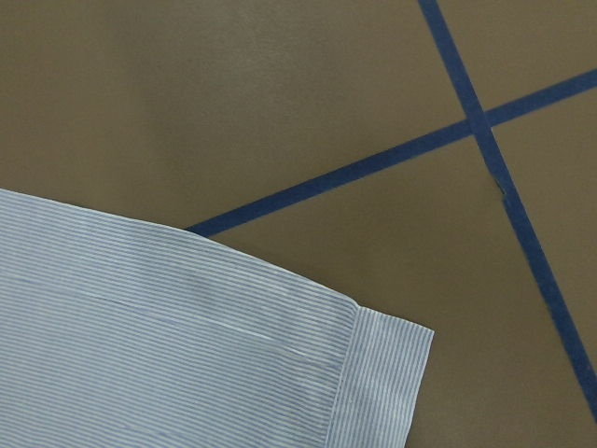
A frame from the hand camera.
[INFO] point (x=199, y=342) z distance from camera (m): 0.252
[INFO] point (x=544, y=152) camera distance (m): 0.243
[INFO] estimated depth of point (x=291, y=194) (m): 0.253
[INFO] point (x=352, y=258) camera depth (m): 0.249
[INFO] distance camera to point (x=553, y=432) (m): 0.233
